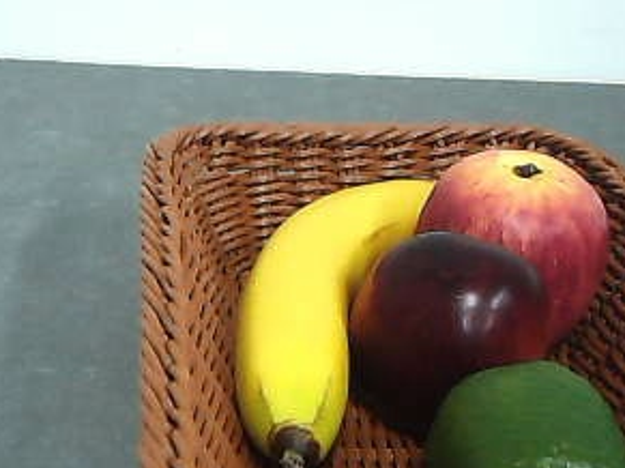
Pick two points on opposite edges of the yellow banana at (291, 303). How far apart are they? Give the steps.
Real span: about 4.0 cm
Edge pixels: (243, 285), (349, 326)
Apparent span = sqrt((349 - 243)^2 + (326 - 285)^2) = 114 px
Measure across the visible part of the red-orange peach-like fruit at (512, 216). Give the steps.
Real span: about 6.7 cm
Edge pixels: (460, 163), (591, 296)
Apparent span = sqrt((591 - 460)^2 + (296 - 163)^2) = 187 px
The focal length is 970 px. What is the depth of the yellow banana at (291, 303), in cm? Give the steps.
Depth = focal length * real span / apparent span = 970 * 4.0 / 114 = 34.0 cm
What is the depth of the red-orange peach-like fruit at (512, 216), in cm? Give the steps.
Depth = focal length * real span / apparent span = 970 * 6.7 / 187 = 34.8 cm
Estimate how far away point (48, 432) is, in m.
0.339
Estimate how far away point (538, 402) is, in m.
0.255
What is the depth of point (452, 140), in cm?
43.0
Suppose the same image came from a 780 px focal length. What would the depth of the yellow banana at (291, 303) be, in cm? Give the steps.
Depth = focal length * real span / apparent span = 780 * 4.0 / 114 = 27.4 cm
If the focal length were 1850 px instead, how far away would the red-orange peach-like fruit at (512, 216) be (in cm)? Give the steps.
Depth = focal length * real span / apparent span = 1850 * 6.7 / 187 = 66.3 cm
